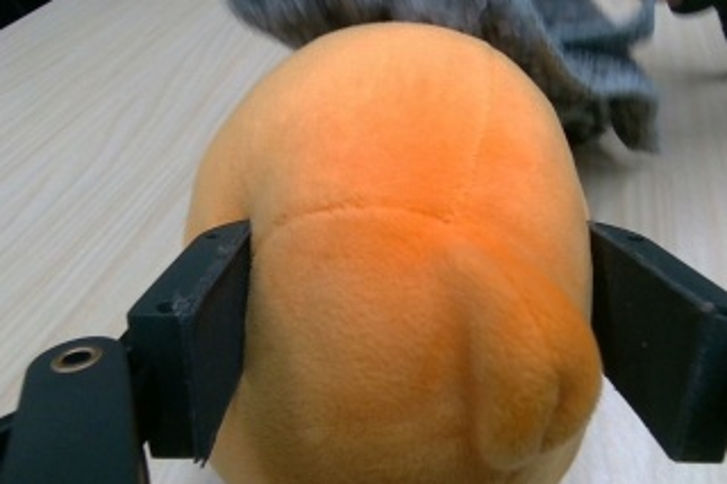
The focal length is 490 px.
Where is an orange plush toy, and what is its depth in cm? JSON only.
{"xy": [391, 162], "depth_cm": 8.1}
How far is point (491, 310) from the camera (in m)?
0.07
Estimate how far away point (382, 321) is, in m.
0.07
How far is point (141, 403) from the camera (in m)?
0.07
